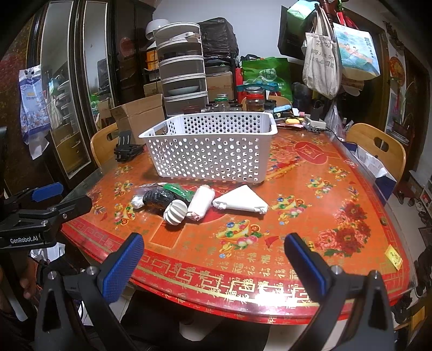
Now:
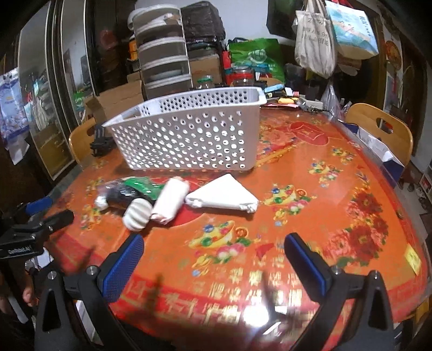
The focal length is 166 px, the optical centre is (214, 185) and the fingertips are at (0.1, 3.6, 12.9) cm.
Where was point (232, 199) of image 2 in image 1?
[249, 203]
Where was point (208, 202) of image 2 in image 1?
[230, 205]
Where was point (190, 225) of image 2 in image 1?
[216, 222]
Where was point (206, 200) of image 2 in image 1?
[229, 203]
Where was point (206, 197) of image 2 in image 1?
[229, 202]
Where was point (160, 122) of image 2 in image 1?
[194, 141]
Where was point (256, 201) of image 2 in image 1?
[266, 206]
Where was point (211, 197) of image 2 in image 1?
[233, 202]
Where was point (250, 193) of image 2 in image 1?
[262, 200]
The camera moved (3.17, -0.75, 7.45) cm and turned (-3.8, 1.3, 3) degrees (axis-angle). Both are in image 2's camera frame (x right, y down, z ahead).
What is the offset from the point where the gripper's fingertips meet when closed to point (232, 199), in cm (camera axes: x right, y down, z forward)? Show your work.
In image 1: (249, 203)
Lens distortion: small
With the camera's turn undone = (249, 203) rotated by (3.8, -1.3, -3) degrees = (246, 190)
Disparity in x = 246 - 232 = 14 px
Pixels from centre = 246 - 214 = 32 px
Depth = (focal length * move right - pixels from centre * move ahead) / disparity = (166 * 3.17 - 32 * 7.45) / 14 = (526.22 - 238.4) / 14 = 287.82 / 14 = 20.6 cm
Right of the camera = (x - centre x) * depth / focal length = (232 - 214) * 20.6 / 166 = 2.2 cm
Down from the camera = (y - centre y) * depth / focal length = (199 - 185) * 20.6 / 166 = 1.7 cm
From the fingertips = (right, down, depth) - fingertips = (2.2, 1.7, 20.6) - (0.1, 3.6, 12.9) = (2.1, -1.9, 7.7) cm
Between the fingers? no
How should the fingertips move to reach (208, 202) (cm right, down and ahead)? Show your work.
In image 1: (230, 205)
Lens distortion: small
With the camera's turn undone = (230, 205) rotated by (3.8, -1.3, -3) degrees = (227, 193)
Disparity in x = 227 - 208 = 19 px
Pixels from centre = 227 - 214 = 13 px
Depth = (focal length * move right - pixels from centre * move ahead) / disparity = (166 * 3.17 - 13 * 7.45) / 19 = (526.22 - 96.85) / 19 = 429.37 / 19 = 22.6 cm
Right of the camera = (x - centre x) * depth / focal length = (208 - 214) * 22.6 / 166 = -0.8 cm
Down from the camera = (y - centre y) * depth / focal length = (202 - 185) * 22.6 / 166 = 2.3 cm
From the fingertips = (right, down, depth) - fingertips = (-0.8, 2.3, 22.6) - (0.1, 3.6, 12.9) = (-0.9, -1.3, 9.7) cm
Between the fingers? no
